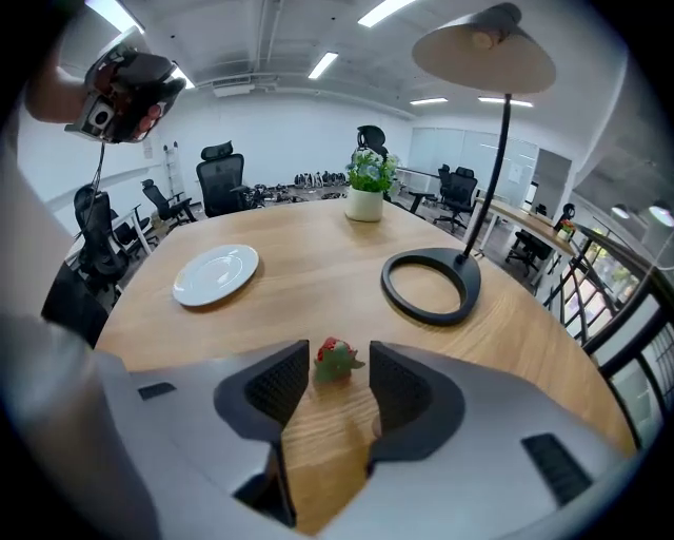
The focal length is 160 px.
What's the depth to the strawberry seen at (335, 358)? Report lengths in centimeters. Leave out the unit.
12

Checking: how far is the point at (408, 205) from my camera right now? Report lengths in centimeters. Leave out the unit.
339

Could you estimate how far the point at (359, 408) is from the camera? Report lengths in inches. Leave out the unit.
4

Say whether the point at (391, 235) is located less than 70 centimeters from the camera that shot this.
yep

